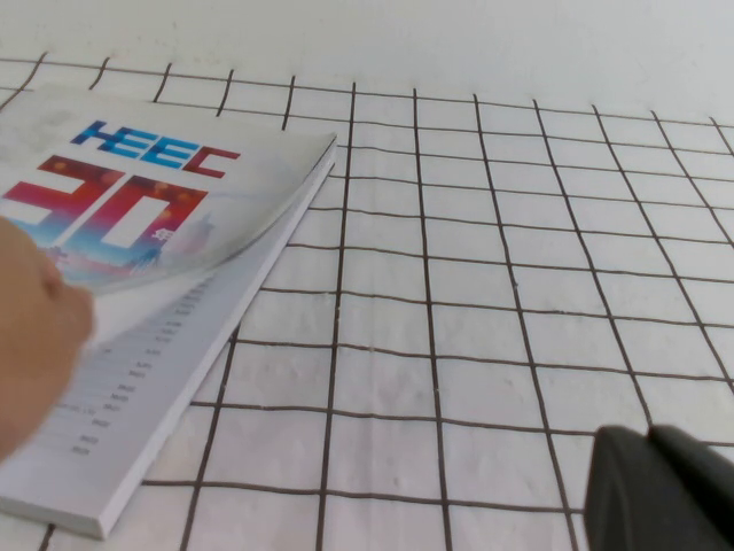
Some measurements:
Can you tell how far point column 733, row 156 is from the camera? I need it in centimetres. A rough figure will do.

About 51 centimetres.

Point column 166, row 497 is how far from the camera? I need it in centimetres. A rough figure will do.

About 26 centimetres.

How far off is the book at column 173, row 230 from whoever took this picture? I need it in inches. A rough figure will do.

About 14 inches.

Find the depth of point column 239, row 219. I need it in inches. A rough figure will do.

About 15 inches.

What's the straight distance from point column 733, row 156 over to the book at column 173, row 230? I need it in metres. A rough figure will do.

About 0.40 metres.

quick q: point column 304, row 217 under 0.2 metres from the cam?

No.

